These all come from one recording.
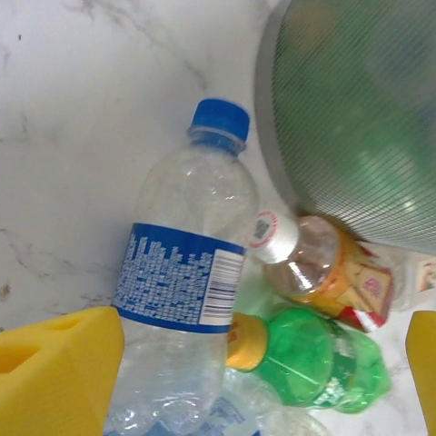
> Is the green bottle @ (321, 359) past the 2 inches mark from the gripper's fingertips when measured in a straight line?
yes
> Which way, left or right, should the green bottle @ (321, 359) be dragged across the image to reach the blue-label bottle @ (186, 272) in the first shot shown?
left
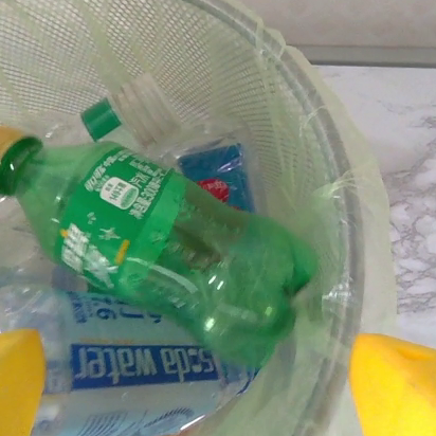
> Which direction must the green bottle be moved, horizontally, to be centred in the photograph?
right
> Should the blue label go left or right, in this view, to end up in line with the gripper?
right
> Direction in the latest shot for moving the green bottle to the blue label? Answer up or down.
down
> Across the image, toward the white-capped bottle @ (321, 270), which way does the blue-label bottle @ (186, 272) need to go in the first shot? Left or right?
right
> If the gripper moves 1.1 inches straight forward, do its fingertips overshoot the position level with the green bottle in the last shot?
no
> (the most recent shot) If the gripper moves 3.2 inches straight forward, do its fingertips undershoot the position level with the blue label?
no
